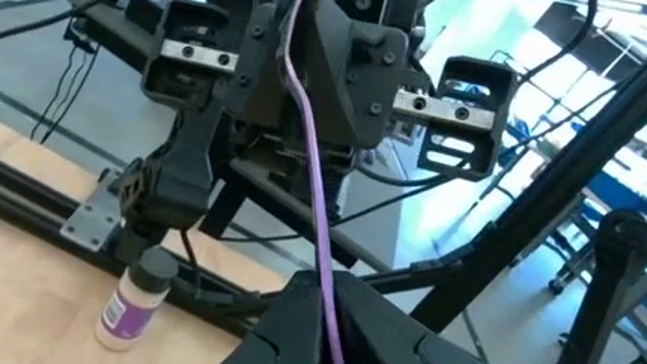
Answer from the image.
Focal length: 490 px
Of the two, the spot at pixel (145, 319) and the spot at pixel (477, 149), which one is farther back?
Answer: the spot at pixel (145, 319)
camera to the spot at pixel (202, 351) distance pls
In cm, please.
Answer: 55.3 cm
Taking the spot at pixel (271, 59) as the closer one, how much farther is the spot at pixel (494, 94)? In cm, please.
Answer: 3.9 cm
